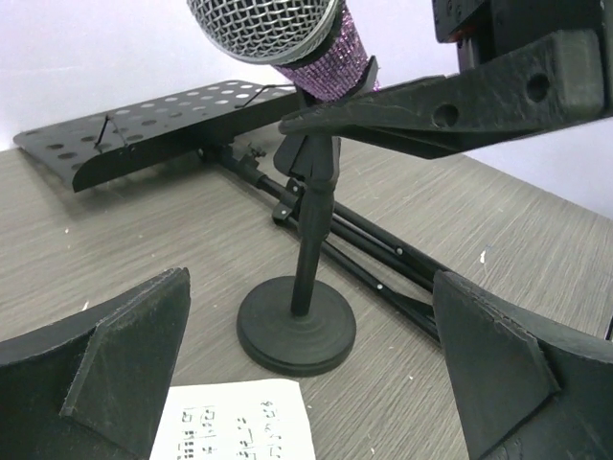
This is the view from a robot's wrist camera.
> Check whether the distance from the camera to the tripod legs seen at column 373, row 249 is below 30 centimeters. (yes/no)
no
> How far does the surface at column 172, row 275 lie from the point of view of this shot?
about 13.5 centimeters
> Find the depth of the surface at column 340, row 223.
about 46.5 centimeters
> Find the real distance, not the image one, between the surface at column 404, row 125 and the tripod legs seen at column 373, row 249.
about 30.0 centimeters
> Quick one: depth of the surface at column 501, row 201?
about 63.9 centimeters
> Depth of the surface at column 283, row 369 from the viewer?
about 33.4 centimeters
